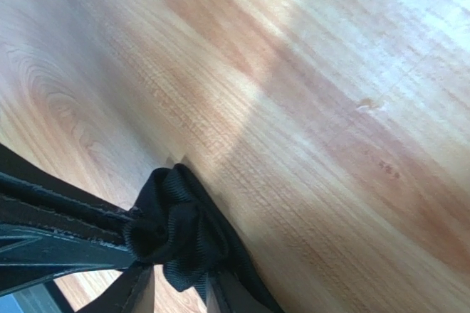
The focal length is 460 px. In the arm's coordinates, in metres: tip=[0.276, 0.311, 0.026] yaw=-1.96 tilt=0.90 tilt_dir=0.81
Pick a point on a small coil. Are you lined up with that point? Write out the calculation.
Small coil: at (180, 229)
Spot straight below the gripper: (179, 269)
Gap right in the image ≈ 0.000 m
Gap up in the image ≈ 0.015 m
Image right, in the arm's axes = (cos(yaw), sin(yaw)) = (cos(-1.96), sin(-1.96)) = (-0.379, -0.925)
Image up, in the arm's axes = (-sin(yaw), cos(yaw)) = (0.925, -0.379)
Move = gap right × image right + gap up × image up = 0.000 × (-0.379, -0.925) + 0.015 × (0.925, -0.379) = (0.014, -0.006) m
New position = tip + move = (0.276, 0.311) + (0.014, -0.006) = (0.290, 0.305) m
Distance to move = √(0.014² + (-0.006)²) = 0.015 m
Lined up (within 0.02 m)? 0.015 < 0.02, so yes
